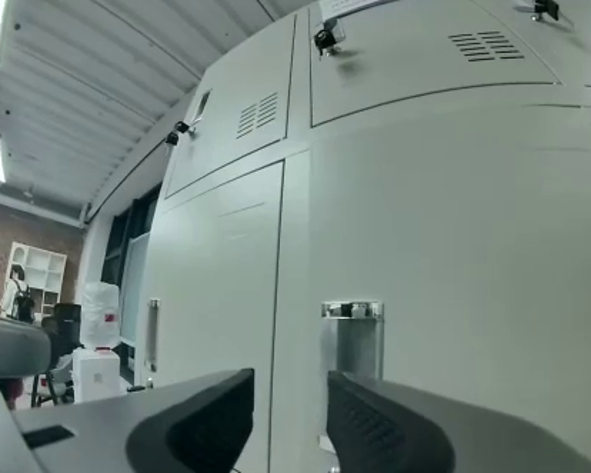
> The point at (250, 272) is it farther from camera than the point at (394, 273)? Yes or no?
yes
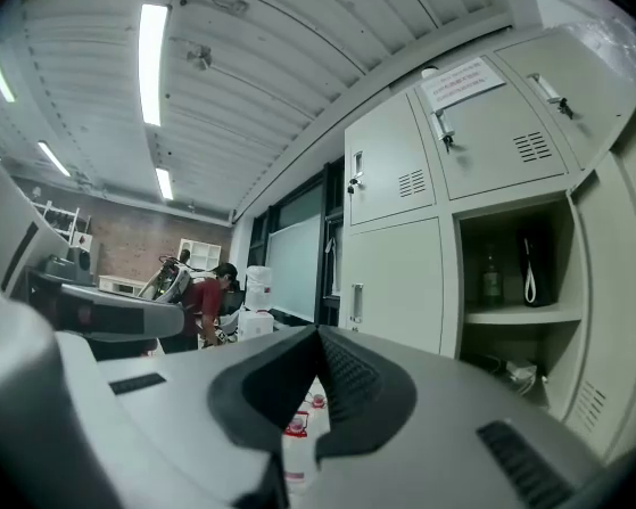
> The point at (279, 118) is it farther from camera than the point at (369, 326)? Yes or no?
yes
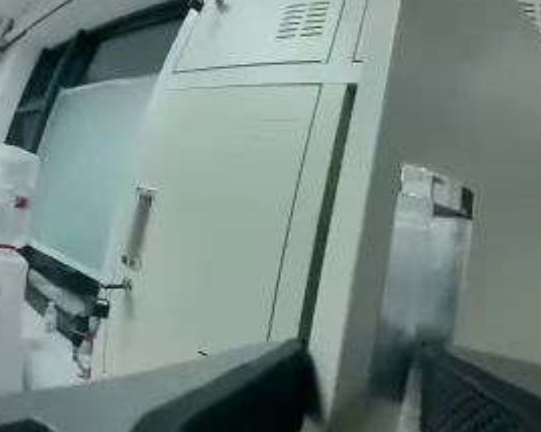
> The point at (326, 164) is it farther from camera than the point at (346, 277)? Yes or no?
yes
